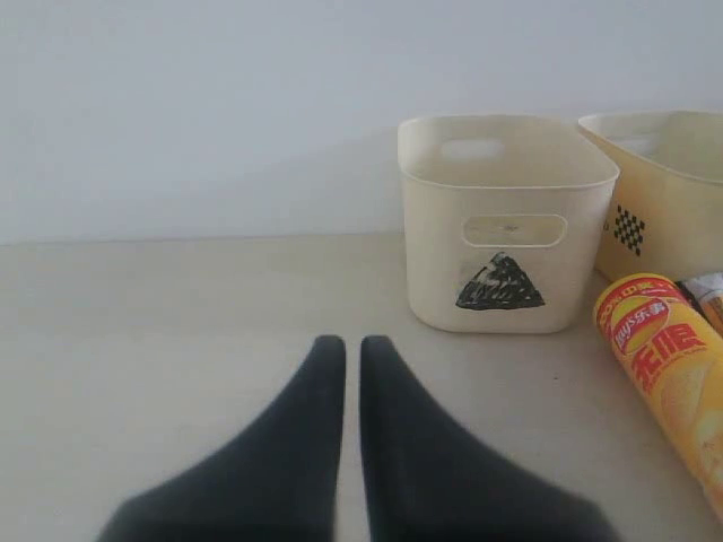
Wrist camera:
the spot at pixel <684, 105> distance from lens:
24 in
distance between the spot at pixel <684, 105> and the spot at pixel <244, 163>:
20 in
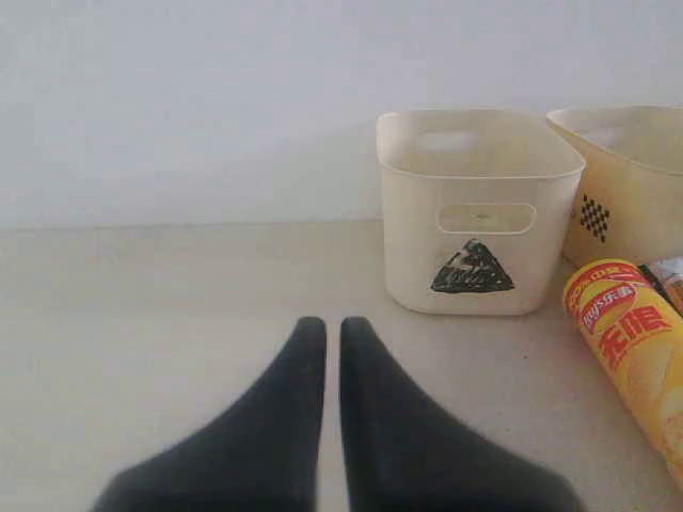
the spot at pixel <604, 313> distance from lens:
16 in
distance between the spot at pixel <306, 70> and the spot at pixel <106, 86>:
9 in
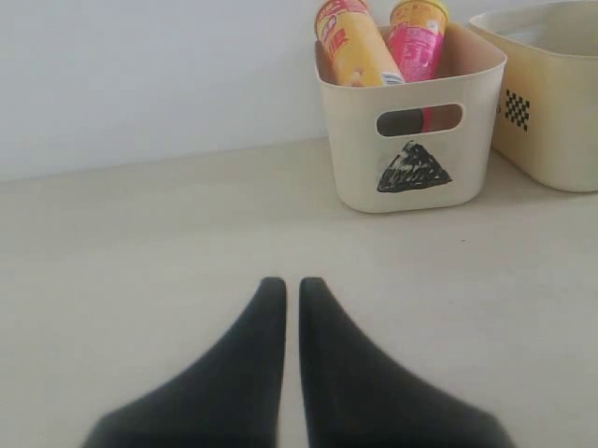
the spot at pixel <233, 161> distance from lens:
26 in
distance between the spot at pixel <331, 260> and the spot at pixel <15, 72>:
19 in
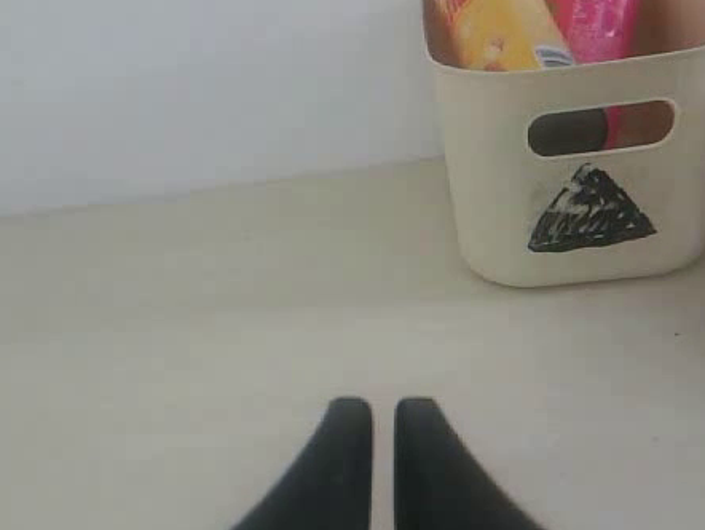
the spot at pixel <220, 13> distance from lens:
24 in
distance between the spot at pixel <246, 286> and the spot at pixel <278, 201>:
5 in
